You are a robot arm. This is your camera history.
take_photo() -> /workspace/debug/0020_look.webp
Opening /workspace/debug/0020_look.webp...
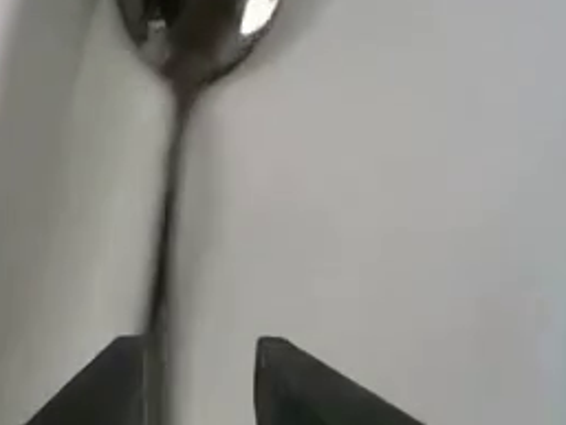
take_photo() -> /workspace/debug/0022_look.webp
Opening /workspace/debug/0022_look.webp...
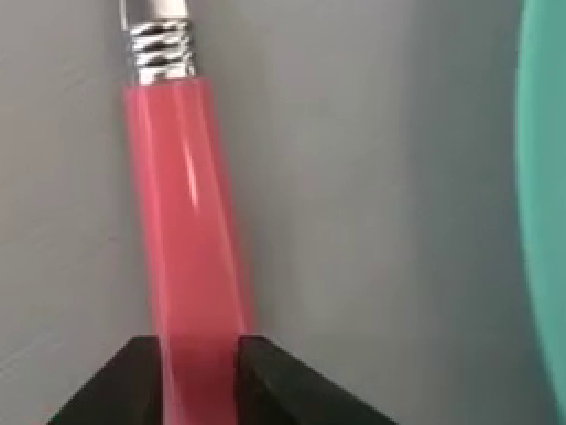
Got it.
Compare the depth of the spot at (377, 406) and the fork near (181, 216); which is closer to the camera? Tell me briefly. The fork near (181, 216) is in front.
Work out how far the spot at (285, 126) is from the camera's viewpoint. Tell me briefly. Roughly 130 millimetres from the viewpoint.
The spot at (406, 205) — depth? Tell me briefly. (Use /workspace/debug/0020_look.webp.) Approximately 189 millimetres.
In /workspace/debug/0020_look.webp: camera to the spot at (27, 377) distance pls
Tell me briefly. I'd say 188 millimetres.
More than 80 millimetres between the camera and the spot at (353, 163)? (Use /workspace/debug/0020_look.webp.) Yes.
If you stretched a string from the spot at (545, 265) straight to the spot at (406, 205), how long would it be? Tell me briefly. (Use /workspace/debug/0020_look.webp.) Looks like 35 millimetres.
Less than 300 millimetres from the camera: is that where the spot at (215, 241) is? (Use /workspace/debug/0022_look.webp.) Yes.
